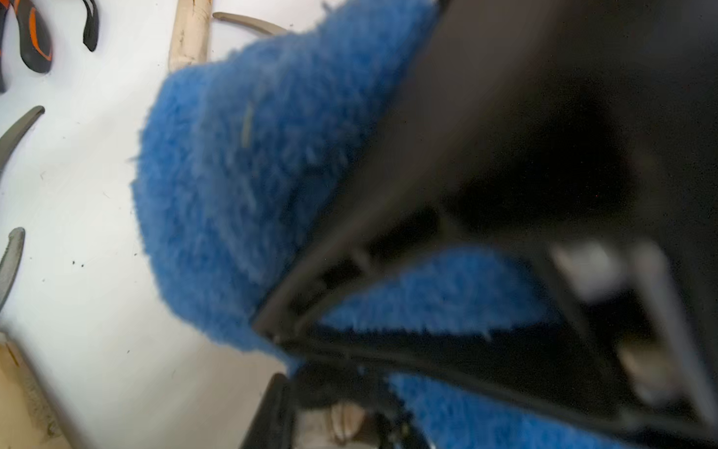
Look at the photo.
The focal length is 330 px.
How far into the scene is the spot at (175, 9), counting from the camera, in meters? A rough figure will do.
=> Somewhere near 0.25 meters.
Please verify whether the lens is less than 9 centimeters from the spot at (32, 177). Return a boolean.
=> False
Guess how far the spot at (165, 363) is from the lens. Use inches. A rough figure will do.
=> Looks like 7 inches.
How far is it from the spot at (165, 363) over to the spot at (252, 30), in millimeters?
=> roughly 219 millimeters
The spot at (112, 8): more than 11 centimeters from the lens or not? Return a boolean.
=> True
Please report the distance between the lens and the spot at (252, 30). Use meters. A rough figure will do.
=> It's roughly 0.24 meters from the lens.
